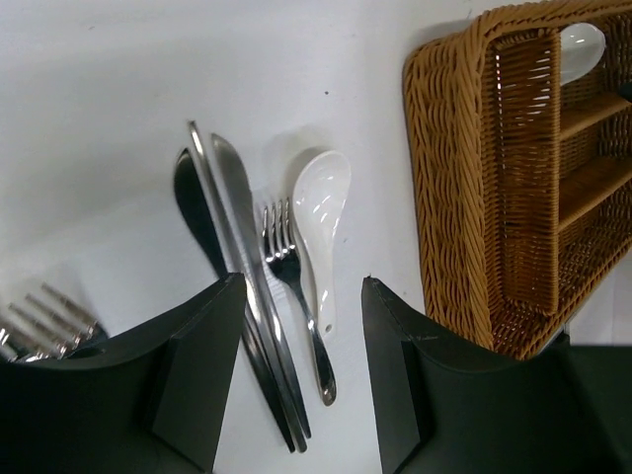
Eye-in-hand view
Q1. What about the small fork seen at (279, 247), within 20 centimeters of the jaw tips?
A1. yes

